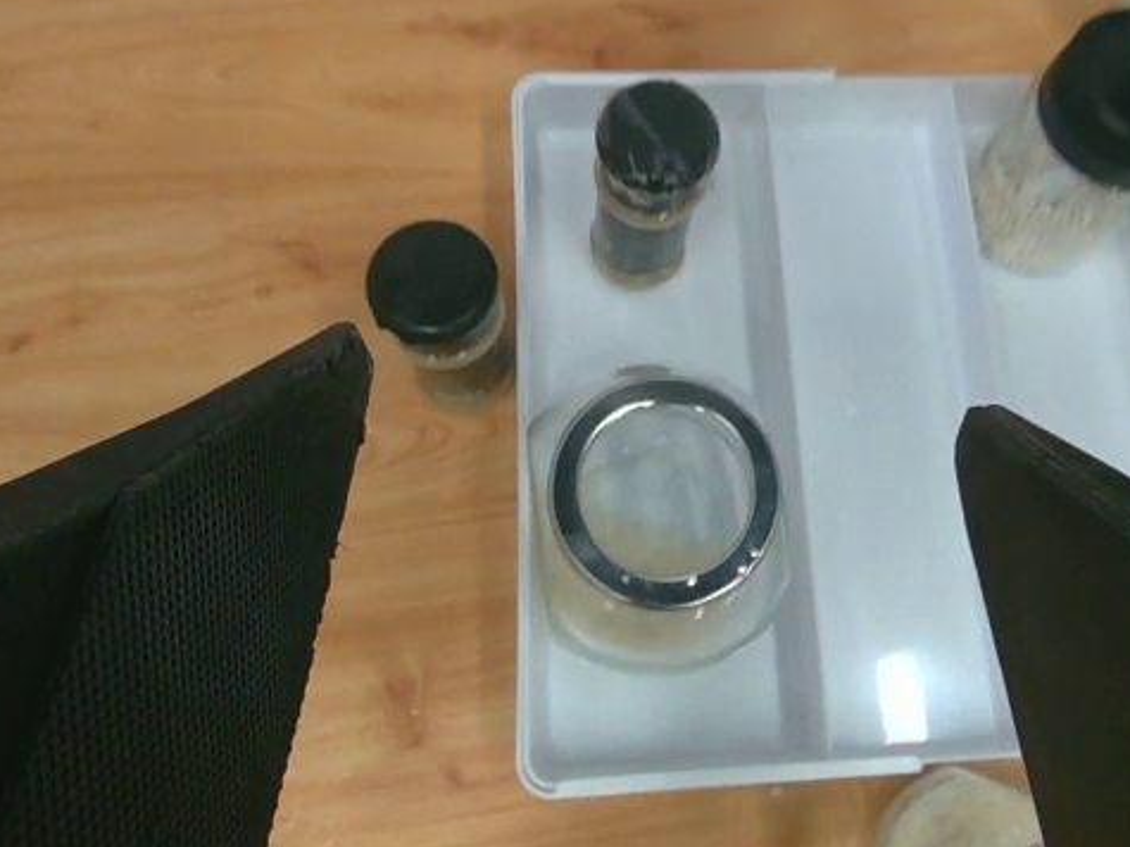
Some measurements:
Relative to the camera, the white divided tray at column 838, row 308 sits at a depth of 43.5 cm.
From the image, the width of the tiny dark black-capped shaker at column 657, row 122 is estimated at 3.7 cm.
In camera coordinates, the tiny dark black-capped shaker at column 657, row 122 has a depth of 33.7 cm.
